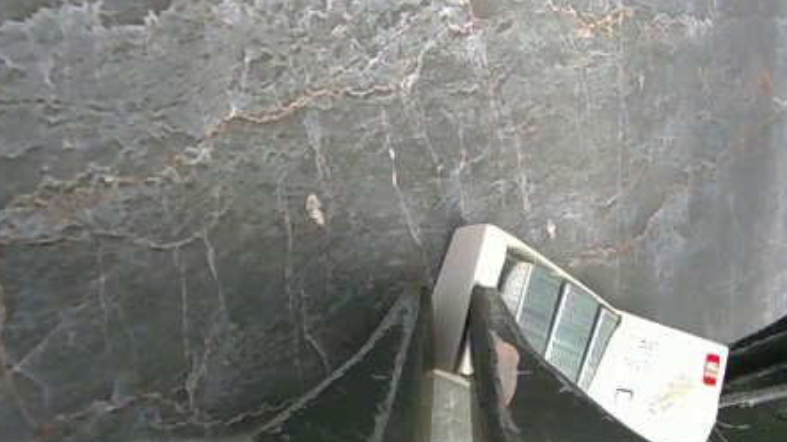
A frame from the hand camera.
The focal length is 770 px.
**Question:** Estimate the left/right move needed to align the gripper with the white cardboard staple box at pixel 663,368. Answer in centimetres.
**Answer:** right: 5.3 cm

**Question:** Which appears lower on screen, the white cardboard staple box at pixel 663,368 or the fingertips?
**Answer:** the white cardboard staple box at pixel 663,368

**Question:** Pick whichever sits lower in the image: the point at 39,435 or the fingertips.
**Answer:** the point at 39,435

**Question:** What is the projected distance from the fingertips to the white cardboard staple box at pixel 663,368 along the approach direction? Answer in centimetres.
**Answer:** 0.9 cm

